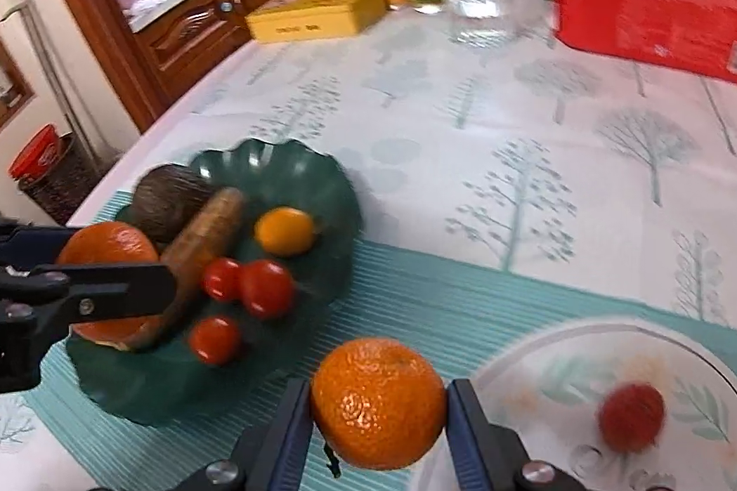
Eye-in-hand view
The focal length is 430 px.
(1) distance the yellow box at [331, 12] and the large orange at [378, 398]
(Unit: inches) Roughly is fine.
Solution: 21 inches
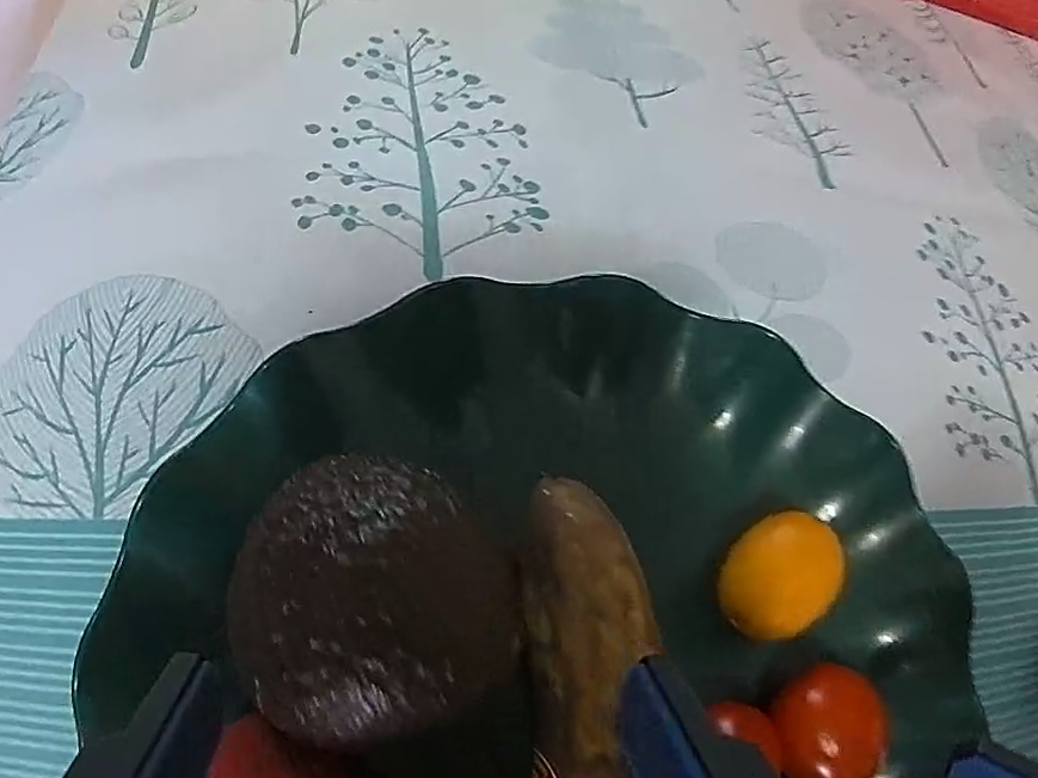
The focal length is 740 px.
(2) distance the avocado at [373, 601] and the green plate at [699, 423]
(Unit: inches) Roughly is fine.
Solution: 4 inches
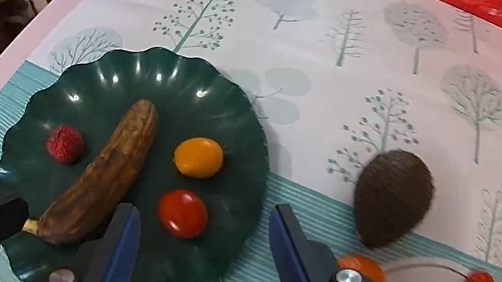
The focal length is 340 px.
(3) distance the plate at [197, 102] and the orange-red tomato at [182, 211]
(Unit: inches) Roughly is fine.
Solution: 4 inches
